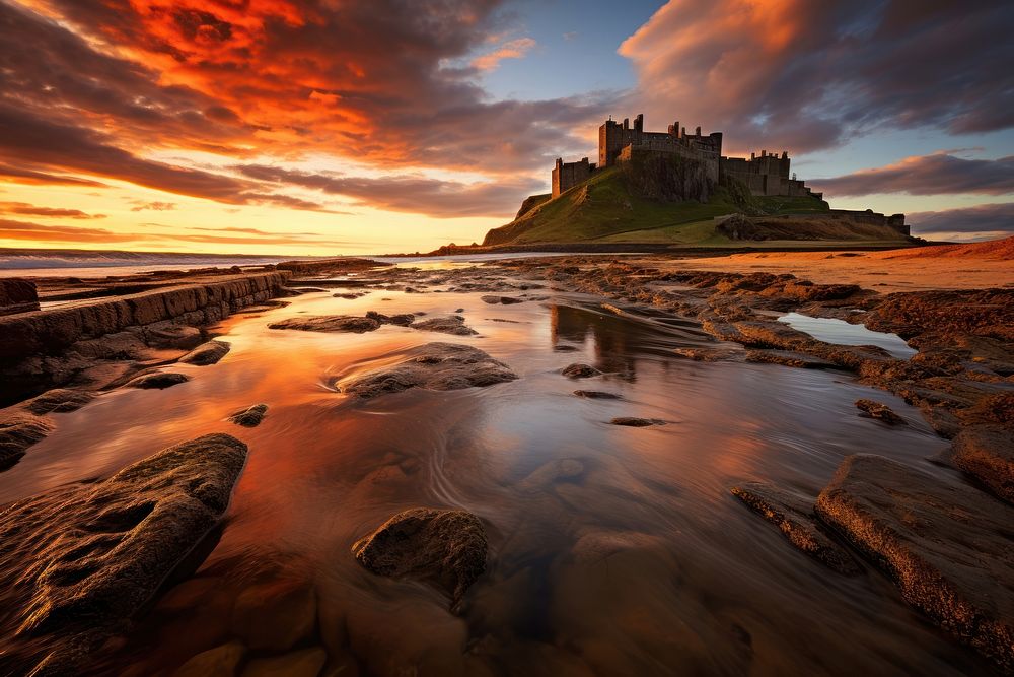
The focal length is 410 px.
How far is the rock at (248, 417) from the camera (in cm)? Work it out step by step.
Opposite edges: (230, 421), (267, 406)
Physical size ≈ 41.4 cm
Apparent size = √((267 - 230)² + (421 - 406)²) = 40 px
Distance from the camera = focal length × physical size / apparent size = 410 × 41.4 / 40 = 424.4 cm
